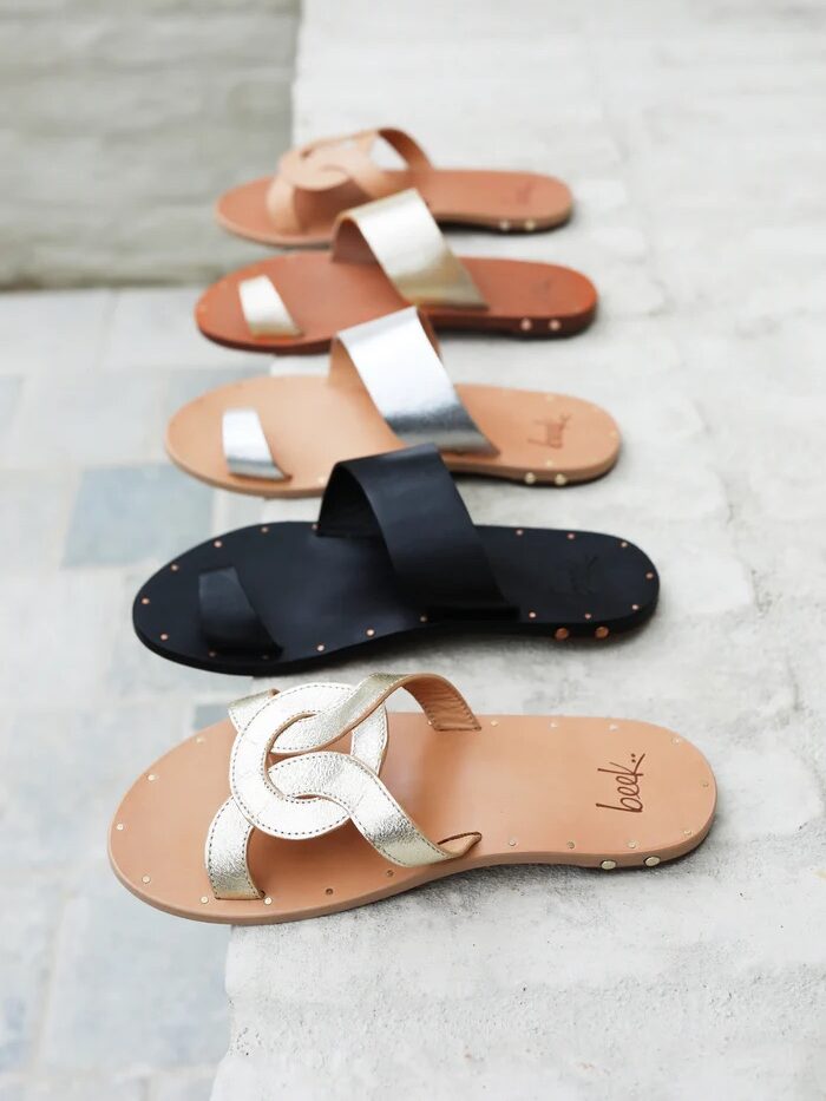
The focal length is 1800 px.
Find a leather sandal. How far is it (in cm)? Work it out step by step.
Pixel: (397, 801)
Endpoints: (113, 825), (713, 778)
Size in the image = √((713 - 113)² + (825 - 778)²) = 602 px
Actual size ≈ 25.6 cm
Distance from the camera = focal length · actual size / size in the image = 1800 · 25.6 / 602 = 76.5 cm
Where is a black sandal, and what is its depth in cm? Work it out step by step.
Pixel: (385, 576)
Endpoints: (137, 597), (647, 558)
Size in the image = √((647 - 137)² + (597 - 558)²) = 511 px
Actual size ≈ 24.2 cm
Distance from the camera = focal length · actual size / size in the image = 1800 · 24.2 / 511 = 85.2 cm
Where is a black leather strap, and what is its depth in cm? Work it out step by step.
Pixel: (414, 529)
Endpoints: (348, 463), (502, 614)
Size in the image = √((502 - 348)² + (614 - 463)²) = 216 px
Actual size ≈ 10.1 cm
Distance from the camera = focal length · actual size / size in the image = 1800 · 10.1 / 216 = 84.2 cm
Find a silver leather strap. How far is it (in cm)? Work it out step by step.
Pixel: (322, 775)
Endpoints: (209, 830), (466, 707)
Size in the image = √((466 - 209)² + (830 - 707)²) = 285 px
Actual size ≈ 11.9 cm
Distance from the camera = focal length · actual size / size in the image = 1800 · 11.9 / 285 = 75.2 cm
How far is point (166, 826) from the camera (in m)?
0.776
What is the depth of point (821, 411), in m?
1.003
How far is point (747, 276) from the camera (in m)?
1.130
